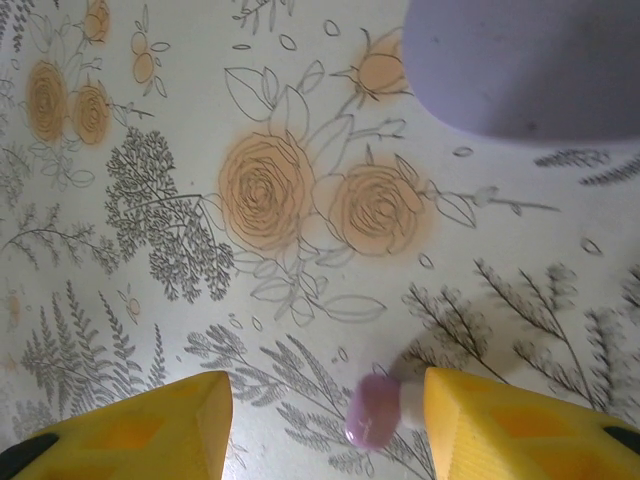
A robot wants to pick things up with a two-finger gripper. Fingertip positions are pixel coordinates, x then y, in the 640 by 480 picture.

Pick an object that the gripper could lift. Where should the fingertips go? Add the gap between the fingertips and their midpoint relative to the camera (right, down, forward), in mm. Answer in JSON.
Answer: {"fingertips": [[334, 357], [448, 459]], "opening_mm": 41, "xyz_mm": [19, 48, 113]}

